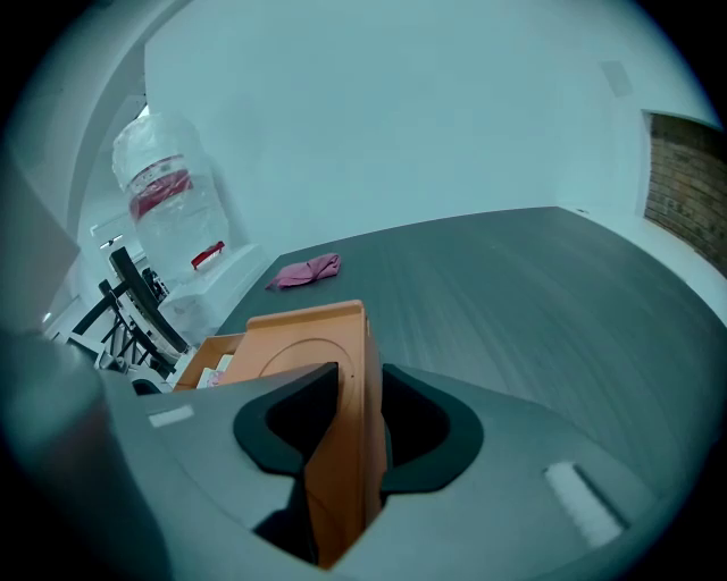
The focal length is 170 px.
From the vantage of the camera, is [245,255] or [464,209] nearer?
[245,255]

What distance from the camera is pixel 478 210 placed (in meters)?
0.493

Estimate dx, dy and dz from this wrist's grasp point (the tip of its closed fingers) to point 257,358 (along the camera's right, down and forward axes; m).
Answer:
(-0.091, 0.016, 0.027)

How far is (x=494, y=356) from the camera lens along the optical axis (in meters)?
0.149

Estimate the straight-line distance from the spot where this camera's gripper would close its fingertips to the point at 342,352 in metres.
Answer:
0.024

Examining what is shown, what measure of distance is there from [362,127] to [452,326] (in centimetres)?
51.4

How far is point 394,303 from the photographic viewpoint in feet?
0.845

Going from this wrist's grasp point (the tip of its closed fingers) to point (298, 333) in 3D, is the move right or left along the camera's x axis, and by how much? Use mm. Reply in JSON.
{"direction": "left", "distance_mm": 55}

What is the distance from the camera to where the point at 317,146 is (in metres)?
0.395

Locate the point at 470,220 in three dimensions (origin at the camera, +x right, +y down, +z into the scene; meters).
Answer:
(0.319, -0.186, 0.456)

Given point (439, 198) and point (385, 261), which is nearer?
point (385, 261)

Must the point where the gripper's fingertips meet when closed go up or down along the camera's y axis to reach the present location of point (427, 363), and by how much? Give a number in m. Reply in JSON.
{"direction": "down", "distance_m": 0.034}

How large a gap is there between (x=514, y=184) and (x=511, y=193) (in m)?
0.033

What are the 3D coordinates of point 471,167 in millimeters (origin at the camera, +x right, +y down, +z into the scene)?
(325, -351, 417)

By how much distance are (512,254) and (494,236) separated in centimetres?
9.4

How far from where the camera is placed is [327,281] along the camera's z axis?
0.356m

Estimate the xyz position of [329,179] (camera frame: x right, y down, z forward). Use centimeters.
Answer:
(-10.2, -29.6, 45.0)

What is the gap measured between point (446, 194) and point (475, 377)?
51.5 cm

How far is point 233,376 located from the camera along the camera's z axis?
4.64 inches

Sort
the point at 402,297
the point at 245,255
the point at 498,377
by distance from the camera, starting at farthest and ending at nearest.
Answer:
the point at 245,255 → the point at 402,297 → the point at 498,377

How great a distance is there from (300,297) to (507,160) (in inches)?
28.56

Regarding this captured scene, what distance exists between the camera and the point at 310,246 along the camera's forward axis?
568 mm

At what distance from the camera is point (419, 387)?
0.068 meters

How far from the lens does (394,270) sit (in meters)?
0.331

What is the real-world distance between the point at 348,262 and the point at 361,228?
18.5cm

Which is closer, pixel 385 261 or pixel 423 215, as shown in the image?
pixel 385 261

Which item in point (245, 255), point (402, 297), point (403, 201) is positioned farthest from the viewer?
point (403, 201)
